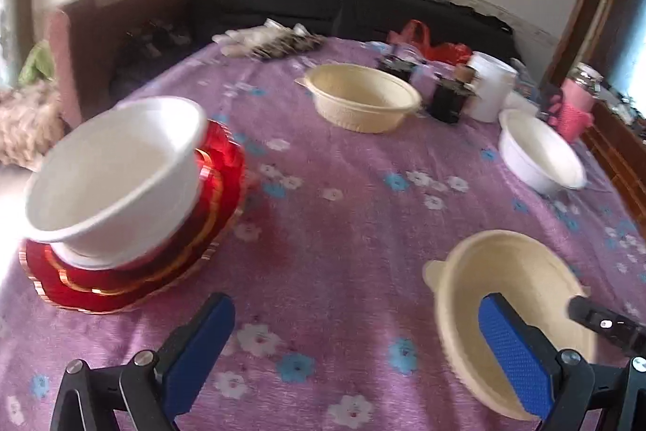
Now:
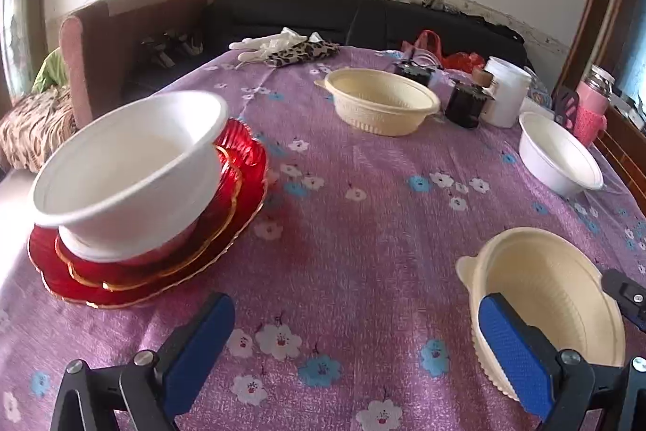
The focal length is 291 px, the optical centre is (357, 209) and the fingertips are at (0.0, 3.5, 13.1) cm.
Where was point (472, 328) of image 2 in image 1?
[439, 327]
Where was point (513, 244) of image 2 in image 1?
[486, 246]
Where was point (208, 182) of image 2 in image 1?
[188, 188]
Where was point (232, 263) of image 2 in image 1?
[213, 265]
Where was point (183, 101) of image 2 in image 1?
[165, 108]
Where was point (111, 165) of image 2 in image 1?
[99, 170]
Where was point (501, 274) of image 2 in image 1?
[473, 274]
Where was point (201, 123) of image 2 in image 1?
[182, 132]
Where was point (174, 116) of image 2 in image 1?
[157, 123]
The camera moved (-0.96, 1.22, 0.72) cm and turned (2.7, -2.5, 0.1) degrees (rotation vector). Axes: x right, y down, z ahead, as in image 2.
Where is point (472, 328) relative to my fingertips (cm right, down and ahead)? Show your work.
In image 1: (439, 327)
Lens distortion: too large to triangulate
Estimated depth: about 17.3 cm
Right of the camera: about 7.8 cm
Down from the camera: about 8.0 cm
From the fingertips = (right, down, depth) - fingertips = (7.8, 8.0, 17.3) - (0.0, 3.5, 13.1) = (7.8, 4.5, 4.2) cm
If I closed now, would that point be between the fingertips? no
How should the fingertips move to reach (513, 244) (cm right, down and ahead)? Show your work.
In image 1: (486, 246)
Lens distortion: significant, but it mostly cancels in the depth
Without the rotation = (486, 246) rotated by (-2.7, 2.5, -0.1) degrees = (503, 261)
Disparity in y = 261 - 244 = 17 px
Pixels from centre = 261 - 209 = 52 px
Depth = (focal length * move down - pixels from centre * move ahead) / disparity = (291 * 1.22 - 52 * 0.72) / 17 = (355.02 - 37.44) / 17 = 317.58 / 17 = 18.7 cm
Right of the camera: about 11.2 cm
Down from the camera: about 2.5 cm
From the fingertips = (right, down, depth) - fingertips = (11.2, 2.5, 18.7) - (0.0, 3.5, 13.1) = (11.2, -1.0, 5.6) cm
If I closed now, would that point be between the fingertips? no
